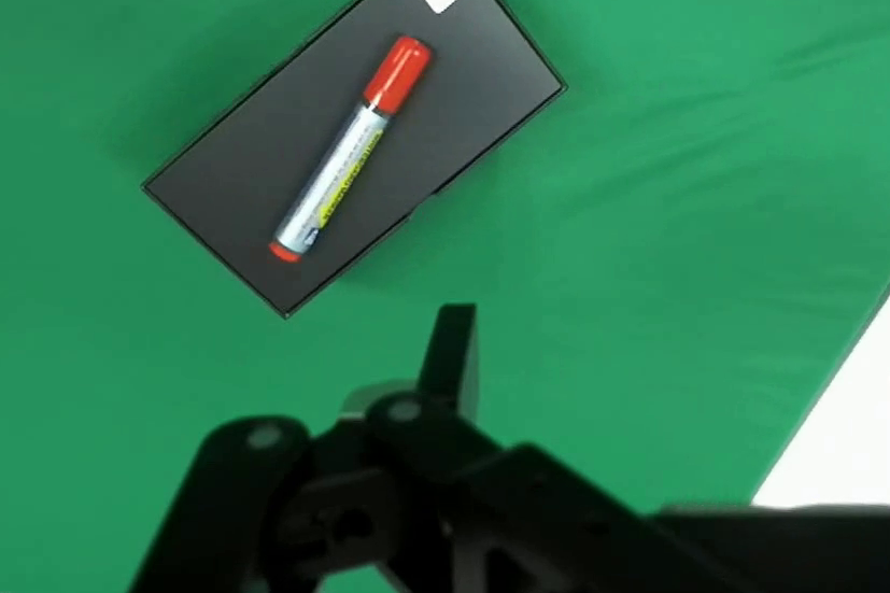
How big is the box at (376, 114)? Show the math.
Actual size ~ 19.9 cm
Edge pixels: (214, 255), (504, 5)
Apparent size = sqrt((504 - 214)**2 + (255 - 5)**2) = 383 px
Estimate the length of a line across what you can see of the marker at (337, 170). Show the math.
Actual size ~ 13.1 cm
Edge pixels: (282, 259), (418, 41)
Apparent size = sqrt((418 - 282)**2 + (259 - 41)**2) = 257 px
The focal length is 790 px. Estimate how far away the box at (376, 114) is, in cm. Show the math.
Distance from the camera = focal length * actual size / apparent size = 790 * 19.9 / 383 = 41.0 cm
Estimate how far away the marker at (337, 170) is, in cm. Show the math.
Distance from the camera = focal length * actual size / apparent size = 790 * 13.1 / 257 = 40.3 cm
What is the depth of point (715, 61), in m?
0.500
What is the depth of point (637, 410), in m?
0.585
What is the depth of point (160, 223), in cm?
48.0
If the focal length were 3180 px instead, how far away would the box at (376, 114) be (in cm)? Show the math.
Distance from the camera = focal length * actual size / apparent size = 3180 * 19.9 / 383 = 165.2 cm
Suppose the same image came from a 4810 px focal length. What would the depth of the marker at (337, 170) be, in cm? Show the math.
Distance from the camera = focal length * actual size / apparent size = 4810 * 13.1 / 257 = 245.2 cm
